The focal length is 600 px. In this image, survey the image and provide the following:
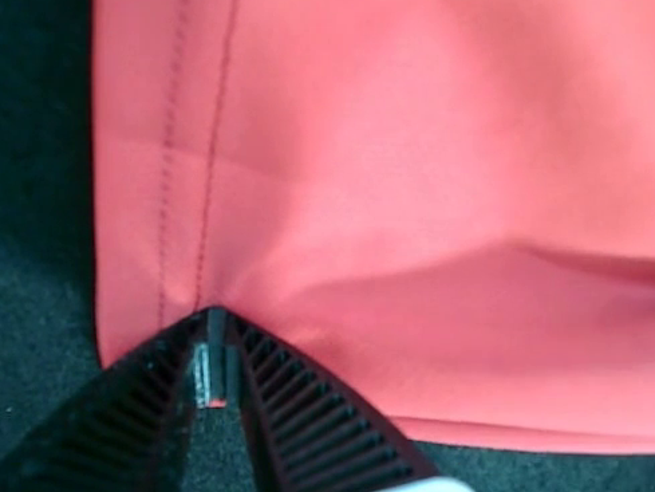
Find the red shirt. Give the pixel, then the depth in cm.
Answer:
[423, 193], 13.3 cm

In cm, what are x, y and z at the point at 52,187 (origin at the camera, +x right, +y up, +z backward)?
(-5.5, 1.2, -11.8)

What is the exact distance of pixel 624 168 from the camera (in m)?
0.135

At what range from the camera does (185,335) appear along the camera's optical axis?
116mm

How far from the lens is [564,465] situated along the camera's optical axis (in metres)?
0.163

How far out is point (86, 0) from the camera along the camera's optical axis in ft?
0.358

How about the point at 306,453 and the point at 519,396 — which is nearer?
the point at 306,453

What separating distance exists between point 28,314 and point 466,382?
103 mm

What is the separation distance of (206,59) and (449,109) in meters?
0.050

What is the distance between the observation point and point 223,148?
0.121 meters

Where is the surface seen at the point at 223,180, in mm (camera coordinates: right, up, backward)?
(-21, 13, -123)

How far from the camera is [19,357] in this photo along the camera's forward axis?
0.425ft

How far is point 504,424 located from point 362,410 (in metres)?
0.075

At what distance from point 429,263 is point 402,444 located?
0.058m

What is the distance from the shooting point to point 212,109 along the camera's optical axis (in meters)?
0.117

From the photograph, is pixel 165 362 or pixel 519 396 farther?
pixel 519 396

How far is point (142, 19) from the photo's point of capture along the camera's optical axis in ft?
0.366
